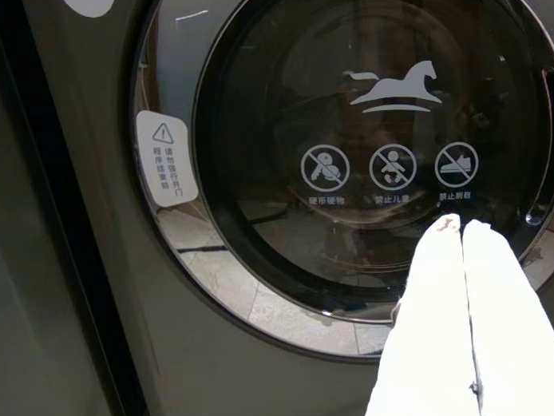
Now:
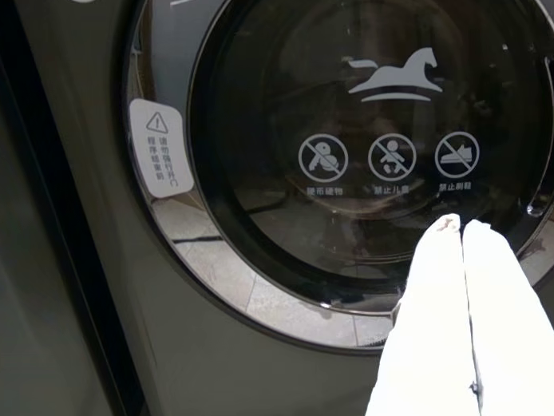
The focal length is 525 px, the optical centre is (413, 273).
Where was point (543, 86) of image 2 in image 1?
[540, 98]
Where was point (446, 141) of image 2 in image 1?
[446, 151]
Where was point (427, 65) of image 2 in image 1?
[427, 77]
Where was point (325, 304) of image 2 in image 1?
[326, 312]
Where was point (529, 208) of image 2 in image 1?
[528, 217]
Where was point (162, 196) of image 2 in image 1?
[167, 206]
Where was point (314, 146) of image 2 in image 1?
[316, 156]
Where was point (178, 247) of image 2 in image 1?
[182, 256]
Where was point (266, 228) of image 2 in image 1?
[268, 238]
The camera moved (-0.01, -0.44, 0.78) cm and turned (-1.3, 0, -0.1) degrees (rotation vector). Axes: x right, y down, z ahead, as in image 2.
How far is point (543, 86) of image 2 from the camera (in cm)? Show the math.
Same point in image 1: (540, 98)
Lens distortion: small
Corrected for the turn = (540, 98) rotated by (1.3, 0, 0.1) degrees = (541, 85)
Parallax in x = 541 - 543 = -2 px, too small to triangulate
Depth ~ 56.7 cm
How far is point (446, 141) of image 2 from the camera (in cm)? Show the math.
Same point in image 1: (446, 151)
Lens distortion: small
Corrected for the turn = (446, 151) rotated by (1.3, 0, 0.1) degrees = (446, 138)
Parallax in y = 138 - 141 = -3 px, too small to triangulate
Depth ~ 58.0 cm
